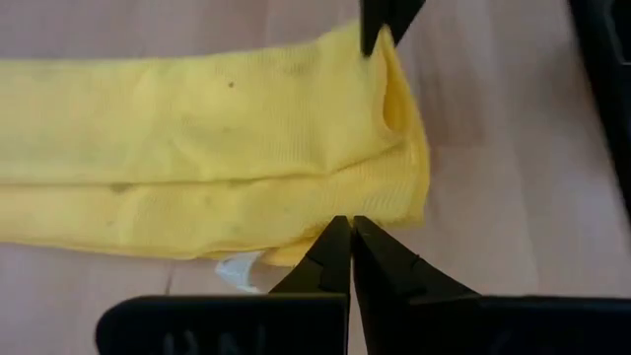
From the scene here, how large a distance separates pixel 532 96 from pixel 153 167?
221 mm

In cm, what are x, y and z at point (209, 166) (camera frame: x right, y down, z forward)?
(-6.0, -0.8, 17.5)

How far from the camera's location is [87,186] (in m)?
0.182

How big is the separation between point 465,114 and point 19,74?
11.20 inches

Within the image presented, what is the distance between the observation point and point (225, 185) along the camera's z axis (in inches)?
6.86

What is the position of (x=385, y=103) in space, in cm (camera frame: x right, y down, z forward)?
(3.1, -3.6, 14.9)

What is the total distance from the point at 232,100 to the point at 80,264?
0.125 metres

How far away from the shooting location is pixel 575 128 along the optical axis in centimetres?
17.4

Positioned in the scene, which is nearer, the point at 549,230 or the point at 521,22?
the point at 549,230

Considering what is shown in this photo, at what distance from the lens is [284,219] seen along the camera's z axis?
16.3cm

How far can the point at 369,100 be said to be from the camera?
0.149 metres

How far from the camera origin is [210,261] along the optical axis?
170mm

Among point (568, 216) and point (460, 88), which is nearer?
point (568, 216)

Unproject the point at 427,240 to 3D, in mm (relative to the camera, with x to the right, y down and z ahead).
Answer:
(56, 31, 163)

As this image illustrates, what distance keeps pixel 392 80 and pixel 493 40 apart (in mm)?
101

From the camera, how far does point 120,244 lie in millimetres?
170

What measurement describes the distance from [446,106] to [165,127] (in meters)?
0.165

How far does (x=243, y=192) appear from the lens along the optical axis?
0.172 meters

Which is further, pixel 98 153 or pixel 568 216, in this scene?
pixel 98 153

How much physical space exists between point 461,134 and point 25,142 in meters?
0.259

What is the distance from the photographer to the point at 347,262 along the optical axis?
7.2cm
